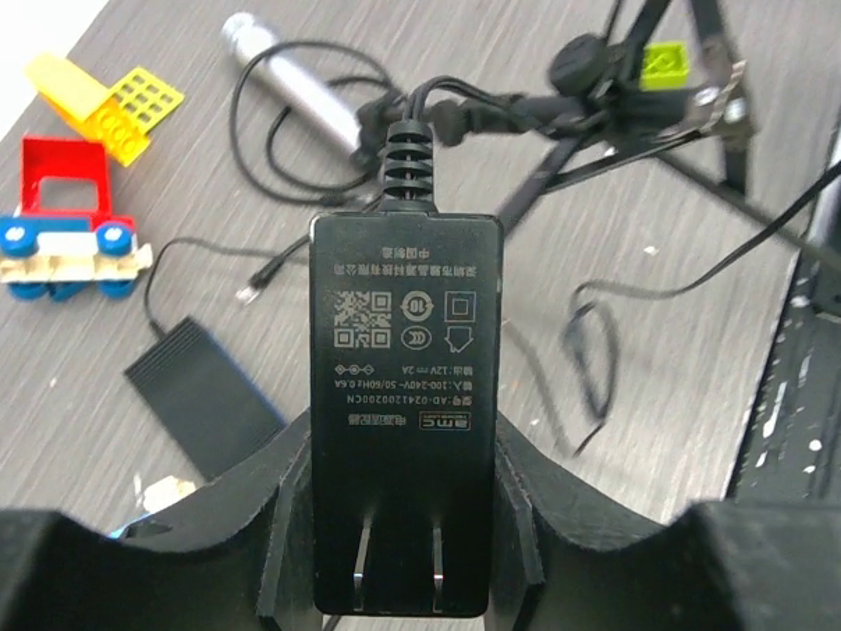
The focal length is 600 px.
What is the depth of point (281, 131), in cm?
53.8
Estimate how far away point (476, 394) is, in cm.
10.3
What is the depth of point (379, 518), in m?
0.104
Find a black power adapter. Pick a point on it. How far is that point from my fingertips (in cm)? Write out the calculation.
Where the fingertips would meet: at (401, 410), depth ≈ 14.9 cm
Black power adapter: at (405, 265), depth ≈ 10.2 cm
Forward = object depth - fingertip depth = 10.2 - 14.9 = -4.7 cm
Right of the fingertips ≈ 0.1 cm
Down from the fingertips ≈ -3.0 cm
Total distance = sqrt(forward^2 + right^2 + down^2) = sqrt((-4.7)^2 + 0.1^2 + (-3.0)^2) = 5.6 cm
